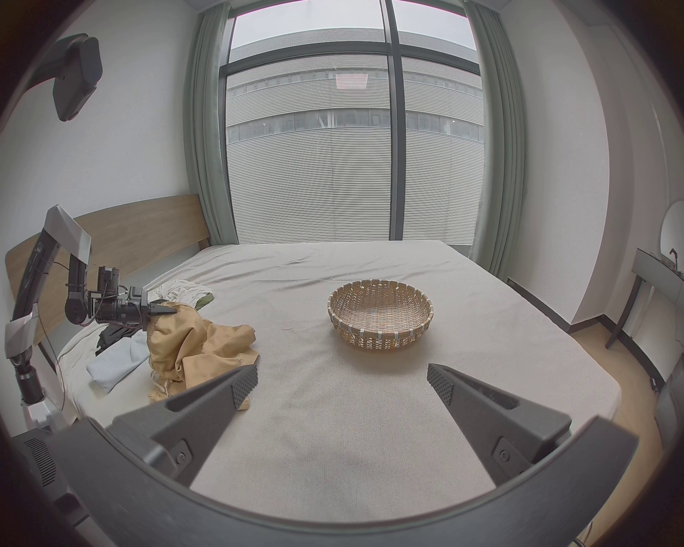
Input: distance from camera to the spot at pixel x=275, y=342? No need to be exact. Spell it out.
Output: eighteen inches
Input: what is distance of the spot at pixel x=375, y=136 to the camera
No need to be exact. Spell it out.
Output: forty-eight inches
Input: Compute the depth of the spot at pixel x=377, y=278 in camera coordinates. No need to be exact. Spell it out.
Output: thirty-one inches
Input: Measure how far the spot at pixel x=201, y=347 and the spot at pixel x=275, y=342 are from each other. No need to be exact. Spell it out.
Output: seven inches
